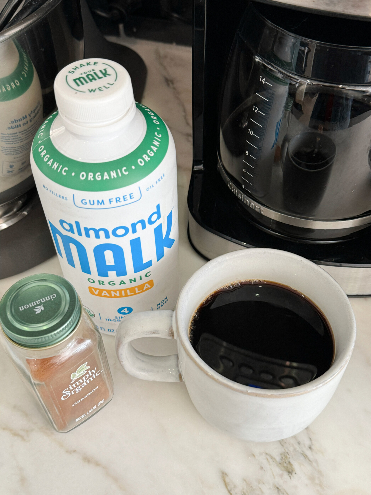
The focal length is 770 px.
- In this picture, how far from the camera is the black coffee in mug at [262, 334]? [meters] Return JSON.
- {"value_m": 0.472}
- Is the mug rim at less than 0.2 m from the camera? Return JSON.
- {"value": false}
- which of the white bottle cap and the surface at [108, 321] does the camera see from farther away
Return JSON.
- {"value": "surface at [108, 321]"}
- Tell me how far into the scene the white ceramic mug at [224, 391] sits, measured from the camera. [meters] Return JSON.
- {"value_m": 0.409}
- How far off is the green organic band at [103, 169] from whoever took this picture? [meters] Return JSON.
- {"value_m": 0.421}
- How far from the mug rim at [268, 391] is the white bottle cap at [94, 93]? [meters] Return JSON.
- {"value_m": 0.181}
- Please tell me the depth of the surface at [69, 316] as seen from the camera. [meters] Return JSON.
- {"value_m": 0.415}
